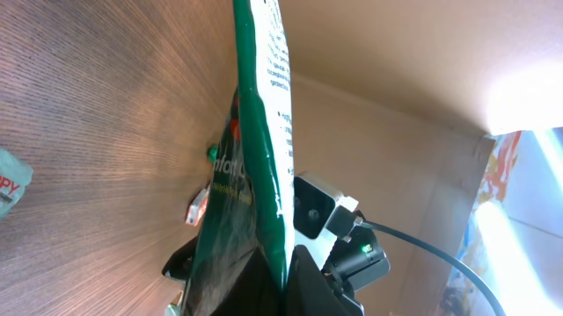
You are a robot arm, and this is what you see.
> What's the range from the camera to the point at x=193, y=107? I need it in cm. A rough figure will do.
42 centimeters
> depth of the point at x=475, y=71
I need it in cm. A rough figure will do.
57 centimeters
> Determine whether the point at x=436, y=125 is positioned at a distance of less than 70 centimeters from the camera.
no
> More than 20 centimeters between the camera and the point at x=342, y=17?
yes
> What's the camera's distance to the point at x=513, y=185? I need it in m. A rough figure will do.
2.12 meters
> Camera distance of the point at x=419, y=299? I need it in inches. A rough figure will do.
35 inches
